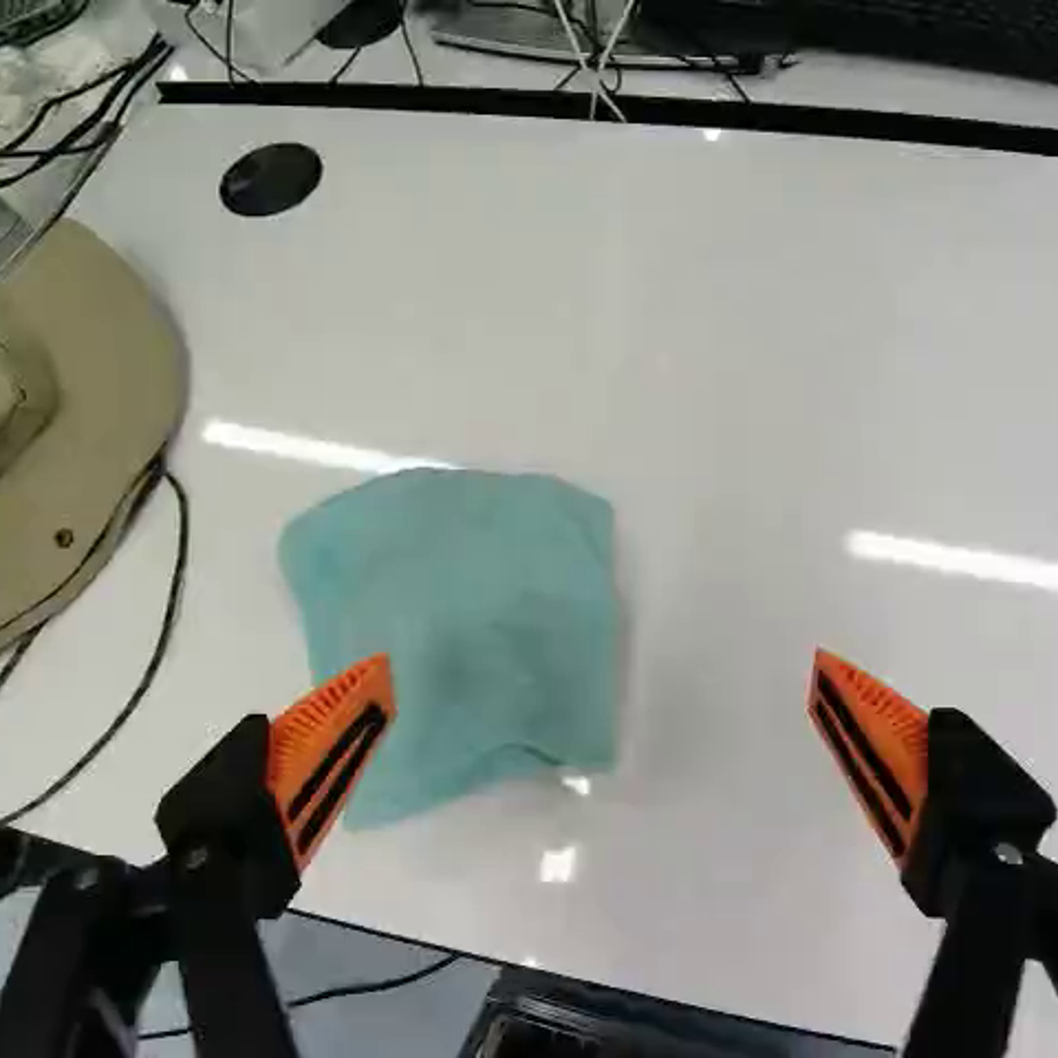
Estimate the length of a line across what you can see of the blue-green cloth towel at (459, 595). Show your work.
Physical span ≈ 17.8 cm
Opposite edges: (428, 468), (505, 778)
Span in pixels = sqrt((505 - 428)^2 + (778 - 468)^2) = 319 px
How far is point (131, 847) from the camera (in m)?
0.275
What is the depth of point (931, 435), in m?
0.332
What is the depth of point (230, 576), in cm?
32.4
